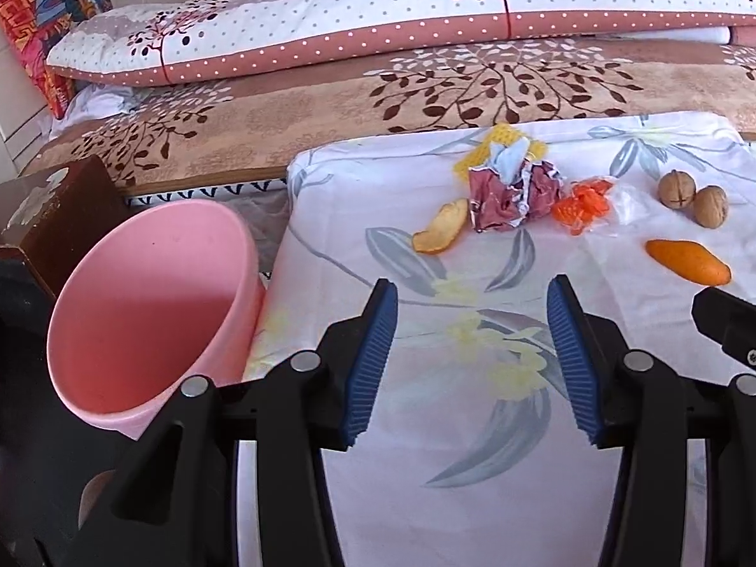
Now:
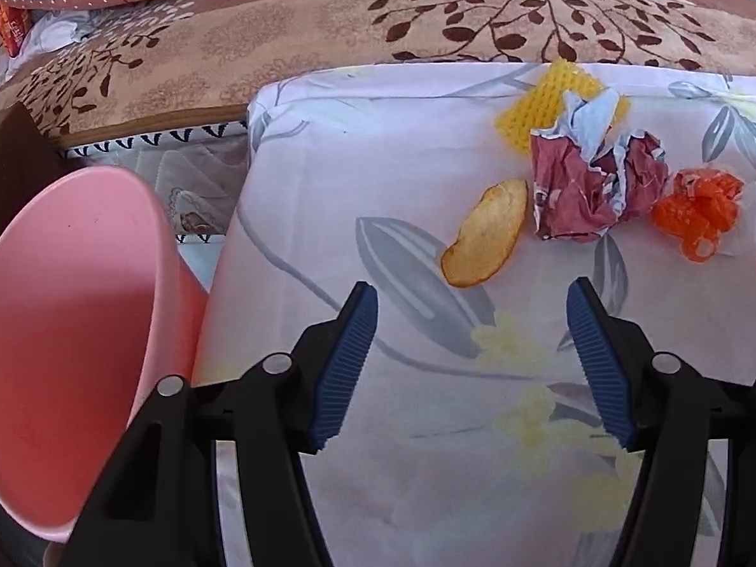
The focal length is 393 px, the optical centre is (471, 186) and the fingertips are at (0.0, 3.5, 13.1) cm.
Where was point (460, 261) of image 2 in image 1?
[423, 241]
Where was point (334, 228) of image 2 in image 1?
[352, 234]
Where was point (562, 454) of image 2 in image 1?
[484, 349]
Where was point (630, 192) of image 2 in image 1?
[532, 198]
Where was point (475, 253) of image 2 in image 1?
[433, 238]
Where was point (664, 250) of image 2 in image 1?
[562, 235]
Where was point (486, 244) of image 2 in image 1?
[440, 233]
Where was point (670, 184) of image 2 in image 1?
[564, 192]
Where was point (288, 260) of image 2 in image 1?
[324, 252]
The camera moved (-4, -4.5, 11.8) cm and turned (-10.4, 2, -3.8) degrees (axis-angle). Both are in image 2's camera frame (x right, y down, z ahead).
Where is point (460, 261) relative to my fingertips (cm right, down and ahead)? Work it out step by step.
In image 1: (423, 241)
Lens distortion: small
Without the rotation = (423, 241) rotated by (10.4, -2, 3.8) degrees = (408, 166)
Shift in y = 166 - 261 = -95 px
Pixels from centre = 166 - 186 = -20 px
Depth = (focal length * move down - pixels from centre * move ahead) / shift = (393 * (-4.5) - (-20) * 11.8) / (-95) = (-1768.5 - (-236)) / (-95) = -1532.5 / (-95) = 16.1 cm
Right of the camera = (x - centre x) * depth / focal length = (460 - 471) * 16.1 / 393 = -0.5 cm
Down from the camera = (y - centre y) * depth / focal length = (261 - 186) * 16.1 / 393 = 3.1 cm
From the fingertips = (right, down, depth) - fingertips = (-0.5, 3.1, 16.1) - (0.0, 3.5, 13.1) = (-0.5, -0.4, 3.0) cm
If I closed now, would that point be between the fingertips? no
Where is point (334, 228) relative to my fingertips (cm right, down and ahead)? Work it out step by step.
In image 1: (352, 234)
Lens distortion: small
Without the rotation = (352, 234) rotated by (10.4, -2, 3.8) degrees = (337, 154)
Shift in y = 154 - 228 = -74 px
Pixels from centre = 154 - 186 = -32 px
Depth = (focal length * move down - pixels from centre * move ahead) / shift = (393 * (-4.5) - (-32) * 11.8) / (-74) = (-1768.5 - (-377.6)) / (-74) = -1390.9 / (-74) = 18.8 cm
Right of the camera ~ -6.9 cm
Down from the camera ~ 2.1 cm
From the fingertips = (right, down, depth) - fingertips = (-6.9, 2.1, 18.8) - (0.0, 3.5, 13.1) = (-6.9, -1.4, 5.7) cm
If I closed now, would that point be between the fingertips? no
